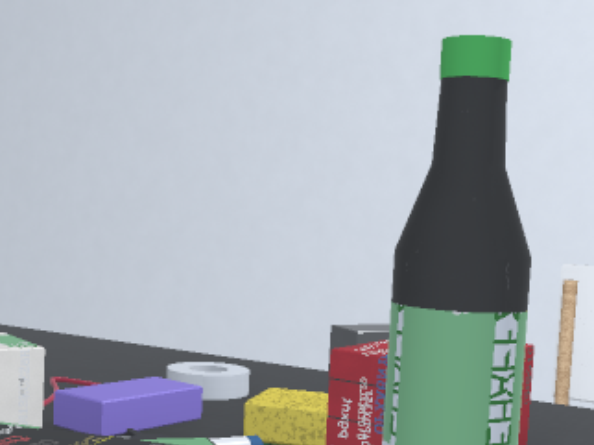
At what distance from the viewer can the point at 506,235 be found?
1.440 feet

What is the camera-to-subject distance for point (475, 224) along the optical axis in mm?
436

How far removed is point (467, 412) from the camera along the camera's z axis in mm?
433

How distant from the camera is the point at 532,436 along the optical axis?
73.4 cm

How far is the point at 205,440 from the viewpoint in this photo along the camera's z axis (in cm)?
53.0

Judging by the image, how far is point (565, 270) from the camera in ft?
6.636

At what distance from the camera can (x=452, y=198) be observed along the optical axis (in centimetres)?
44.1

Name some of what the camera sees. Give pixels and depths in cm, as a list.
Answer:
- bottle [456, 338]: 43.2 cm
- block [126, 405]: 67.0 cm

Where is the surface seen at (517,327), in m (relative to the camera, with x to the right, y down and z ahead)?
(0.094, 0.045, 0.442)

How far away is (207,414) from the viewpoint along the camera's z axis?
2.451 feet

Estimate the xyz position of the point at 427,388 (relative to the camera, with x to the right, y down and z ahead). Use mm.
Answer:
(55, 70, 436)
